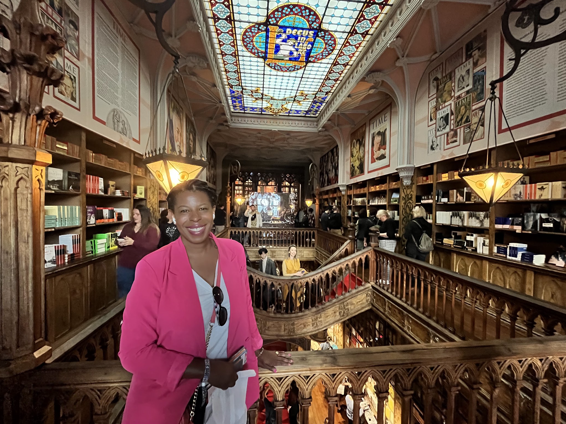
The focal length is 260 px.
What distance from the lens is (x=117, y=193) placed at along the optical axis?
4610mm

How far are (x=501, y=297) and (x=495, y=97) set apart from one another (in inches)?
98.2

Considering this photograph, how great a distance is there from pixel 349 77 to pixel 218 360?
7874 millimetres

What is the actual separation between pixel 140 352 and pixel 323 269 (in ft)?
15.1

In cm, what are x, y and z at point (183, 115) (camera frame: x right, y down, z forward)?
(-308, -298, 798)

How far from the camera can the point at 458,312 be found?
3946 mm

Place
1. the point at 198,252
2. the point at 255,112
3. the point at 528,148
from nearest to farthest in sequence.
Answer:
the point at 198,252 < the point at 528,148 < the point at 255,112

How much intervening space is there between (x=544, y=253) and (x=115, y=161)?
7200 mm

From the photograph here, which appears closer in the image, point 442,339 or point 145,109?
point 442,339

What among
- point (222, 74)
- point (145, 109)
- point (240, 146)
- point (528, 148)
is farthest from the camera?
point (240, 146)

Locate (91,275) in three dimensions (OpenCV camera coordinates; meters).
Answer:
(-2.73, 0.90, 3.67)

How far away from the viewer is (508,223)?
4.35m

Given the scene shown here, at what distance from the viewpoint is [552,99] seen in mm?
3587

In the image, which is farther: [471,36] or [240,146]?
[240,146]

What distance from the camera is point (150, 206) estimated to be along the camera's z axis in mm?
5561

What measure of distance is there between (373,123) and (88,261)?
29.0ft

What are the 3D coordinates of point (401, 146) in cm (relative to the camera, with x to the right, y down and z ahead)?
(310, -172, 686)

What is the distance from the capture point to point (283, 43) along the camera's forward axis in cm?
586

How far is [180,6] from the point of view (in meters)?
4.52

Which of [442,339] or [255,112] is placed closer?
[442,339]

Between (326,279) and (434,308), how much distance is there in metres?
2.12

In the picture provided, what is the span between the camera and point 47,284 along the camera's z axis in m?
2.77

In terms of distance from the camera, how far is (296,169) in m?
18.0
